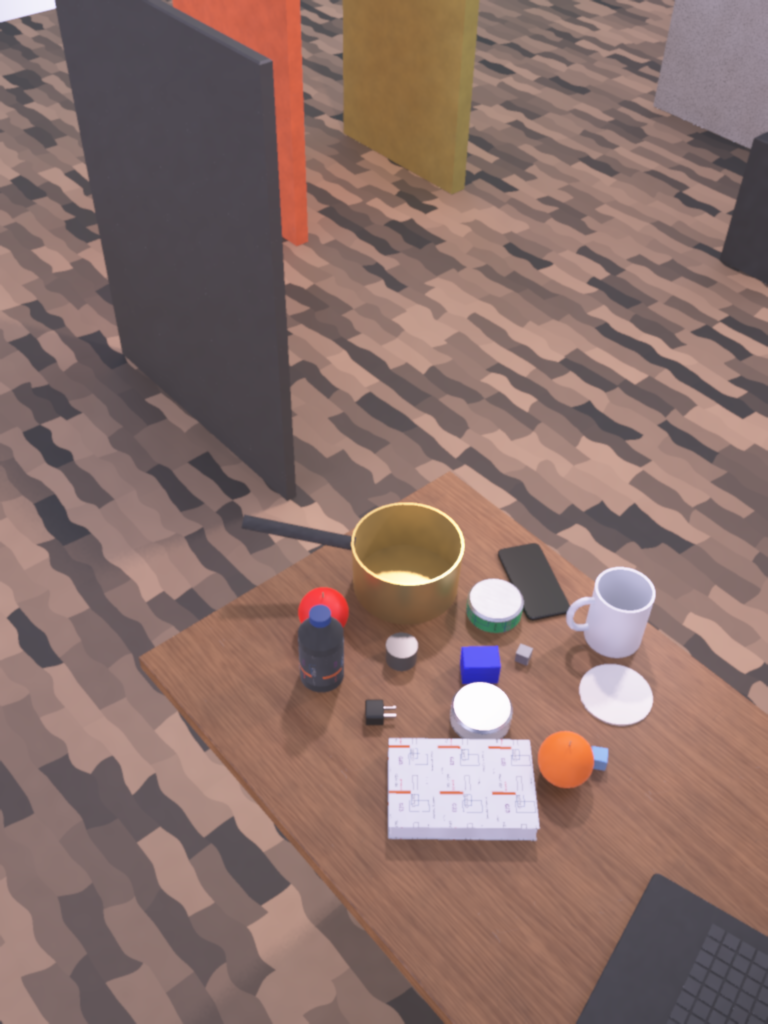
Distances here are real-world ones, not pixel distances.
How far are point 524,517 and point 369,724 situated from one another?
1.37m

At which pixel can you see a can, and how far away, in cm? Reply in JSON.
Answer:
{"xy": [494, 606], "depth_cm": 158.2}

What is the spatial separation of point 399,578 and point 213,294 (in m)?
1.17

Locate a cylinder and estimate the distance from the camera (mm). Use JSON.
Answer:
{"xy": [401, 651], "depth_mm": 1523}

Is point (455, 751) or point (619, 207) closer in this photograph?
point (455, 751)

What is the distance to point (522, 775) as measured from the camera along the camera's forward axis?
1.39 m

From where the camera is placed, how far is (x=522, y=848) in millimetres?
1346

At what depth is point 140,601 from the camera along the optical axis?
2.52 meters

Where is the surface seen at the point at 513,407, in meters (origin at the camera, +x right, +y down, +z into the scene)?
(0.378, -0.305, 3.065)

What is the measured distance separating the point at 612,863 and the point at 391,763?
0.31 m

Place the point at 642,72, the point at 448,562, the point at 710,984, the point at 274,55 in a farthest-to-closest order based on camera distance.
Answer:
1. the point at 642,72
2. the point at 274,55
3. the point at 448,562
4. the point at 710,984

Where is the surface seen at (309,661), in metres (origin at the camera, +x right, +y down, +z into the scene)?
(-0.104, 0.208, 1.462)

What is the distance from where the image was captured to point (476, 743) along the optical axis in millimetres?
1418

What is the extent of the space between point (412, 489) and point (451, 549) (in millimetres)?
1166

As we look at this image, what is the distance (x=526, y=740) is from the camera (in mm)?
1423

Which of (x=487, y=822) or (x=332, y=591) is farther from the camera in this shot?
(x=332, y=591)

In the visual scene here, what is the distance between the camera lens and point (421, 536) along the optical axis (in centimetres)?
169.0

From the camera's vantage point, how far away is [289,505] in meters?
2.76

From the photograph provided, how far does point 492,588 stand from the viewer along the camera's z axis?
5.274 feet
